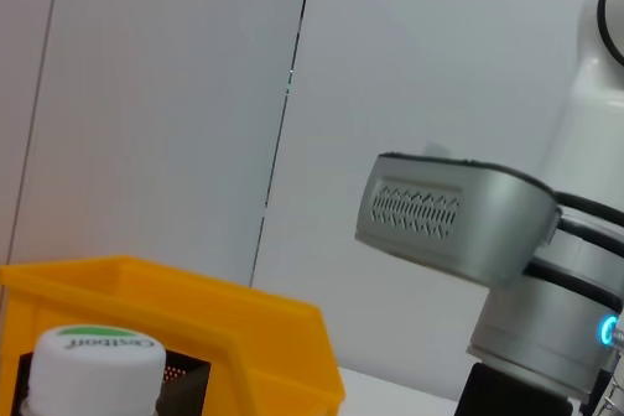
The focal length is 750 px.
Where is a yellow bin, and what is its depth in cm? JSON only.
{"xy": [276, 390], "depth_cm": 58.9}
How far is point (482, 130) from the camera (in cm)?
86.3
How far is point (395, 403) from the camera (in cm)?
81.3
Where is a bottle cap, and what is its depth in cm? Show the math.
Location: (94, 374)
Endpoints: (31, 368), (159, 386)
Apparent span = √((159 - 31)² + (386 - 368)²) = 129 px
Actual span ≈ 3.1 cm
Depth = focal length × actual span / apparent span = 750 × 3.1 / 129 = 18.0 cm
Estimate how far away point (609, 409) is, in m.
2.08
